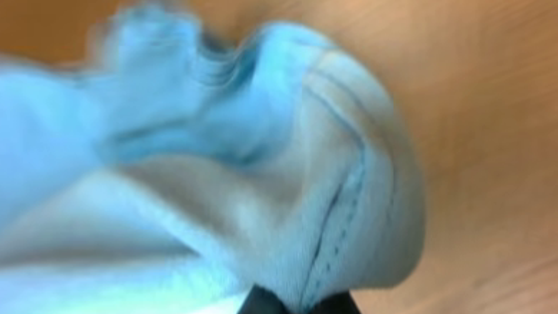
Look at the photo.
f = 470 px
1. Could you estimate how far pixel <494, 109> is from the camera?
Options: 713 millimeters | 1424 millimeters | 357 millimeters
357 millimeters
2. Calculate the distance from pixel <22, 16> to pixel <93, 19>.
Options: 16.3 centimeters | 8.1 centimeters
8.1 centimeters
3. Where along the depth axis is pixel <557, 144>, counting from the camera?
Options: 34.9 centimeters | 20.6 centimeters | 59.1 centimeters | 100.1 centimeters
34.9 centimeters
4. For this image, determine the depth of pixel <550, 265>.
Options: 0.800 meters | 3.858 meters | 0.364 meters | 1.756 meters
0.364 meters
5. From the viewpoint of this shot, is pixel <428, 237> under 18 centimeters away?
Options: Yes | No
No
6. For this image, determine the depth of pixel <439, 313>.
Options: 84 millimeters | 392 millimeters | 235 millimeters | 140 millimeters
392 millimeters
